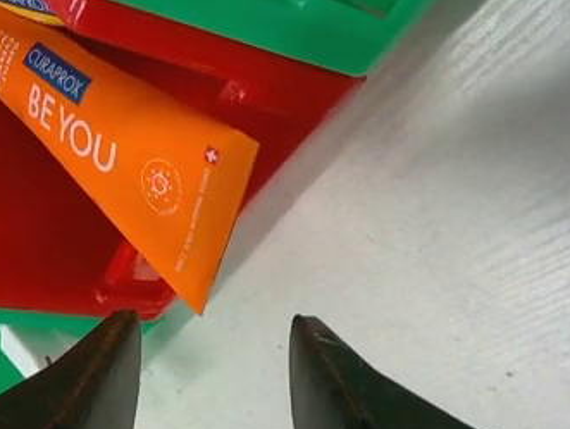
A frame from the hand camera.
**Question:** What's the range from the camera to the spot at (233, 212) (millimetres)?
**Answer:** 157

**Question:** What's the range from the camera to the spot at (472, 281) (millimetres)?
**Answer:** 195

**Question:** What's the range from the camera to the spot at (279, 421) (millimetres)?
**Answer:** 266

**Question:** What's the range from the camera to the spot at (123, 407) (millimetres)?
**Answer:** 119

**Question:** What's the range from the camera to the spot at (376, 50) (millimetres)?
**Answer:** 148

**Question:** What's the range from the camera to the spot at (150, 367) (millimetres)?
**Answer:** 301

